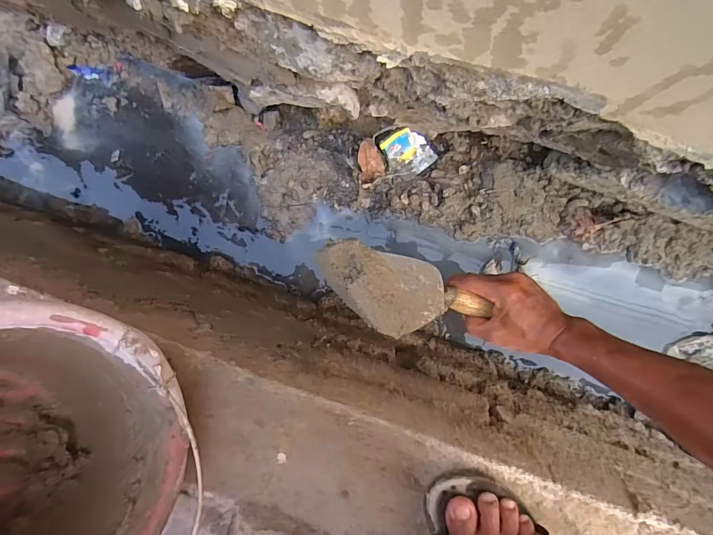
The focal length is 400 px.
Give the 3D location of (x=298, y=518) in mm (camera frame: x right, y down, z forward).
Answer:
(-61, 265, 425)

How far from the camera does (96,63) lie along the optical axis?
0.747 metres

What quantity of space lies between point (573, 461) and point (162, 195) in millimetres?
784

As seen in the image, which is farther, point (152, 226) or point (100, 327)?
point (152, 226)

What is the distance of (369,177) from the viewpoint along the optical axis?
2.386 feet

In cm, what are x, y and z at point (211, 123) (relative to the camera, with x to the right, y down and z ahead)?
(-26.9, -26.7, 74.5)

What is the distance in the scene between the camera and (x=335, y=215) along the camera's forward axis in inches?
29.52

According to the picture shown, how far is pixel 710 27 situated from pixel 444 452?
38.1 cm

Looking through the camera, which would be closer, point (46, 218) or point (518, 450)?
point (518, 450)

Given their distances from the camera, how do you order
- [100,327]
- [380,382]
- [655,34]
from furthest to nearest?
1. [380,382]
2. [100,327]
3. [655,34]

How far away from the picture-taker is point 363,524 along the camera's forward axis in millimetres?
417

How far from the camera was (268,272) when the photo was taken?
77.3 cm

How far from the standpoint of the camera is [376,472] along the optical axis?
1.351ft

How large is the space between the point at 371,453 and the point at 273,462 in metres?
0.103

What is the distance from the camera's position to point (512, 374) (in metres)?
0.727

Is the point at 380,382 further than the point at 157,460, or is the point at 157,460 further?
the point at 380,382

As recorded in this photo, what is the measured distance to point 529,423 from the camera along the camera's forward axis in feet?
1.671

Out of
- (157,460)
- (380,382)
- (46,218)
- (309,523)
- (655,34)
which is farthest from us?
(46,218)

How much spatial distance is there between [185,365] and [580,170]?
0.617 meters

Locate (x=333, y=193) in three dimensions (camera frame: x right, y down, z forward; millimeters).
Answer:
(-42, -138, 745)

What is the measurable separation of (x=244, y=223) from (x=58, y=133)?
400 mm

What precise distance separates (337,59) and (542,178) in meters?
0.460

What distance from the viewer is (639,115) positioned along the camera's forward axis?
0.312 meters
